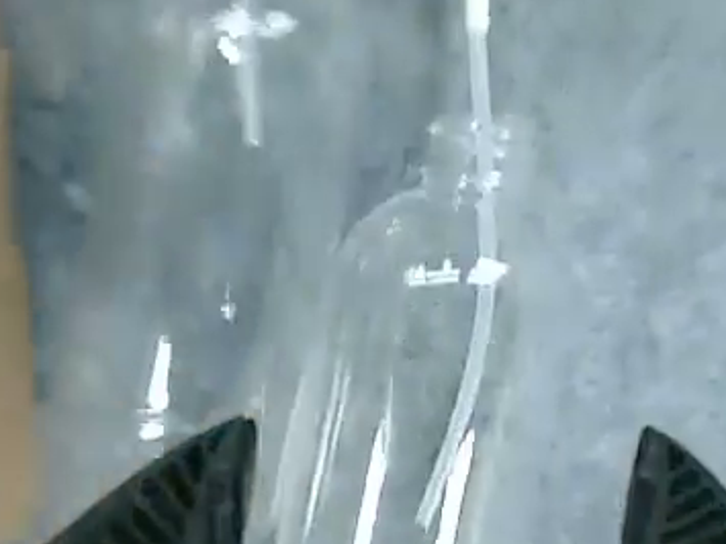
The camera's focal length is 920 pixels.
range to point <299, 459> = 18.0 centimetres.
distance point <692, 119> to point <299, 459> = 10.0 centimetres.
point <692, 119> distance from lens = 17.8 centimetres.
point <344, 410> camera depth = 18.0 centimetres.
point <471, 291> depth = 17.9 centimetres.
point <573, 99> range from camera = 17.9 centimetres.
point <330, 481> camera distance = 18.0 centimetres.
